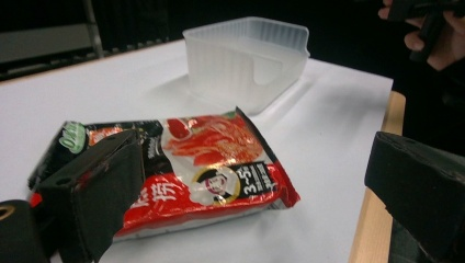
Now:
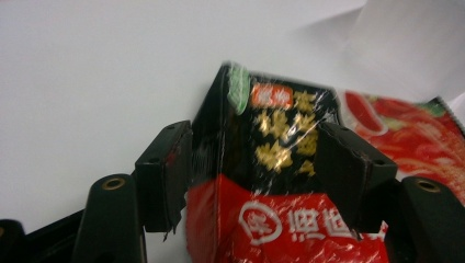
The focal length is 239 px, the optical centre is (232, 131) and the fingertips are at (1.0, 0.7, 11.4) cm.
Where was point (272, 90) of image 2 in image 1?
[104, 132]
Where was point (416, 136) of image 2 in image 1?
[207, 133]
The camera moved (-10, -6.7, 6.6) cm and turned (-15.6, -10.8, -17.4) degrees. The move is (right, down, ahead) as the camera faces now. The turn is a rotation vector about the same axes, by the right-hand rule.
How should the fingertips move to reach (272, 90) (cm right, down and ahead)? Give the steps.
Same point in image 1: (104, 132)
Lens distortion: small
With the camera's turn undone = (104, 132) rotated by (15.6, 10.8, 17.4) degrees = (167, 37)
Parallax in x = 167 - 272 = -105 px
Pixels from centre = 167 - 232 = -65 px
Depth = (focal length · move right - pixels from centre · move ahead) / parallax = (239 · (-10) - (-65) · 6.6) / (-105) = (-2390 - (-429)) / (-105) = -1961 / (-105) = 18.7 cm
Right of the camera = (x - centre x) · depth / focal length = (272 - 232) · 18.7 / 239 = 3.1 cm
Down from the camera = (y - centre y) · depth / focal length = (90 - 131) · 18.7 / 239 = -3.2 cm
Offset = (right, down, depth) - fingertips = (3.1, -3.2, 18.7) - (1.0, 0.7, 11.4) = (2.1, -3.9, 7.3) cm
Would closing now pinch that exact spot? no
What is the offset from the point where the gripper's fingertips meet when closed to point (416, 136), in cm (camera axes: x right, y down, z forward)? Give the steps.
Same point in image 1: (207, 133)
Lens distortion: small
With the camera's turn undone = (207, 133) rotated by (15.6, 10.8, 17.4) degrees = (262, 66)
Parallax in x = 262 - 416 = -154 px
Pixels from centre = 262 - 232 = 30 px
Depth = (focal length · move right - pixels from centre · move ahead) / parallax = (239 · (-10) - 30 · 6.6) / (-154) = (-2390 - 198) / (-154) = -2588 / (-154) = 16.8 cm
Right of the camera ≈ 13.1 cm
Down from the camera ≈ 0.3 cm
Offset = (right, down, depth) - fingertips = (13.1, 0.3, 16.8) - (1.0, 0.7, 11.4) = (12.1, -0.4, 5.4) cm
Would closing now pinch that exact spot? no
